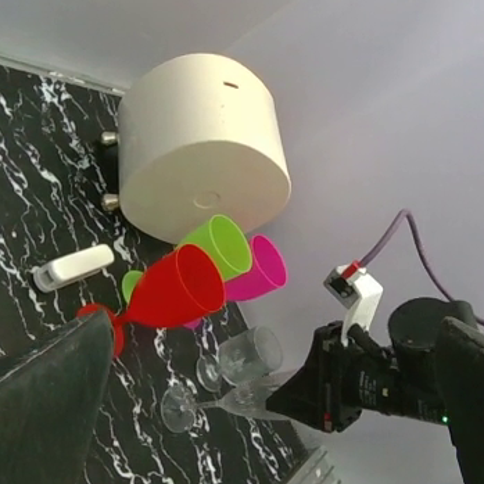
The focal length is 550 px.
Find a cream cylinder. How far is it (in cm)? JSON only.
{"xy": [200, 146], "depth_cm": 68.1}
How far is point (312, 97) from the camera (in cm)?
95.4
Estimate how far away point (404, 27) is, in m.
0.875
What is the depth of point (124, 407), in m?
0.648
